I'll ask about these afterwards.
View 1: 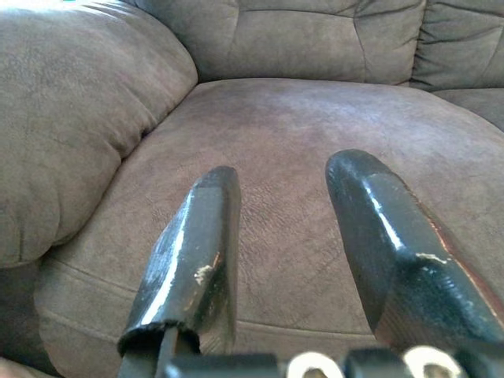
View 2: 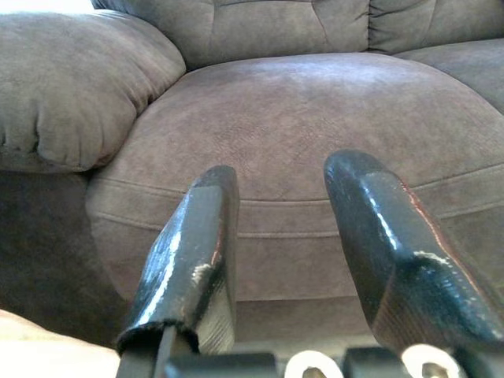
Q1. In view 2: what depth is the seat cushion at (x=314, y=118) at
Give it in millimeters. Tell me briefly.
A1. The seat cushion at (x=314, y=118) sits 368 millimeters from the camera.

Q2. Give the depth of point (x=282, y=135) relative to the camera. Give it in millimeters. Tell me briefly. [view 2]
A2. Judging by eye, point (x=282, y=135) is 354 millimeters from the camera.

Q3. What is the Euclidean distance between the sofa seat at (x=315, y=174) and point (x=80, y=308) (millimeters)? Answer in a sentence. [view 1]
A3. Taking depth into account, the sofa seat at (x=315, y=174) and point (x=80, y=308) are 228 millimeters apart.

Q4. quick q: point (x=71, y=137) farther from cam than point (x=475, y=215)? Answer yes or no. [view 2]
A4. no

